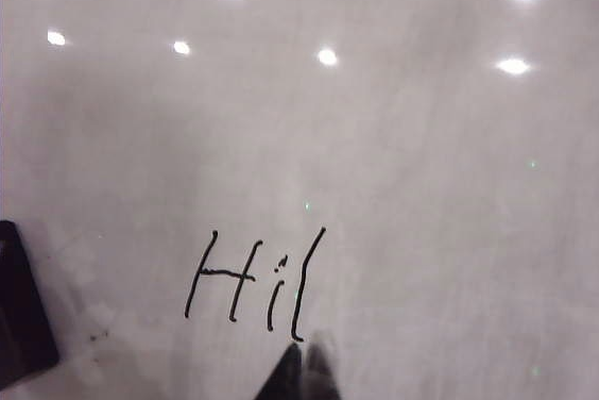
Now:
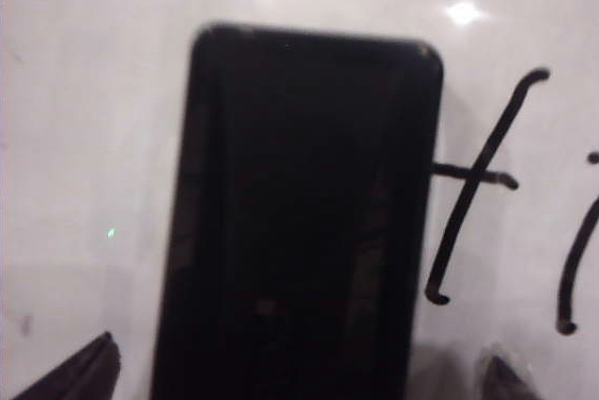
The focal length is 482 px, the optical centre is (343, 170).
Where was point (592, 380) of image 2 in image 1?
[278, 347]
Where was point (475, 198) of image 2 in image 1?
[243, 284]
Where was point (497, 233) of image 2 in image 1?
[250, 296]
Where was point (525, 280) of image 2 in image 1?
[258, 312]
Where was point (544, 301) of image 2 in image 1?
[264, 320]
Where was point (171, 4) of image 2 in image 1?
[151, 216]
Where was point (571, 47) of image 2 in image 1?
[268, 233]
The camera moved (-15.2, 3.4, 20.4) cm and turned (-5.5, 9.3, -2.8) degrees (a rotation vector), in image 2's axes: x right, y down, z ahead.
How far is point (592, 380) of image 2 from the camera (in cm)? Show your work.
Match in image 1: (278, 347)
Lens distortion: small
Corrected for the turn = (278, 347) rotated by (5.5, -9.3, 2.8) degrees = (191, 296)
Parallax in x = 191 - 592 = -401 px
Pixels from centre = 191 - 343 = -152 px
Depth = (focal length · move right - pixels from centre · move ahead) / parallax = (482 · (-15.2) - (-152) · 20.4) / (-401) = (-7326.4 - (-3100.8)) / (-401) = -4225.6 / (-401) = 10.5 cm
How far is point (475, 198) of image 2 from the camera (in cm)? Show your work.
Match in image 1: (243, 284)
Lens distortion: small
Corrected for the turn = (243, 284) rotated by (5.5, -9.3, 2.8) degrees = (156, 233)
Parallax in x = 156 - 475 = -319 px
Pixels from centre = 156 - 343 = -187 px
Depth = (focal length · move right - pixels from centre · move ahead) / parallax = (482 · (-15.2) - (-187) · 20.4) / (-319) = (-7326.4 - (-3814.8)) / (-319) = -3511.6 / (-319) = 11.0 cm
